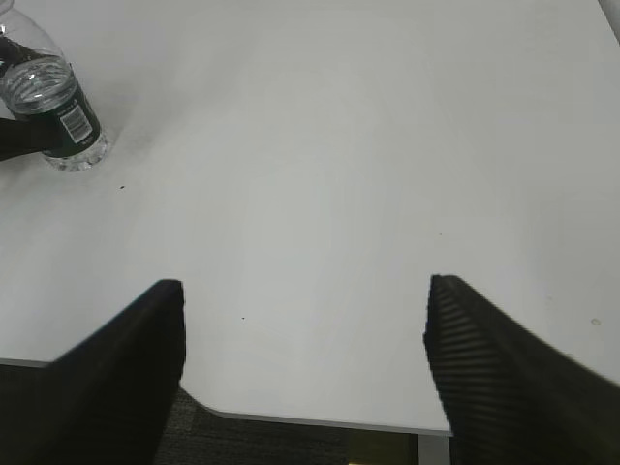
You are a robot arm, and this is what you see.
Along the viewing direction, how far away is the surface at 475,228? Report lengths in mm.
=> 411 mm.
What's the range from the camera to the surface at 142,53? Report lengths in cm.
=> 55.9 cm.
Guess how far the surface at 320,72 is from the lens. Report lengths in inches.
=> 21.1 in.
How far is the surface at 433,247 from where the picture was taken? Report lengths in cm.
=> 40.0 cm.
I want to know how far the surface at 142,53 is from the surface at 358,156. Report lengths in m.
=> 0.293 m.
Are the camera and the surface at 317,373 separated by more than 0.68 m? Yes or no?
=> No.
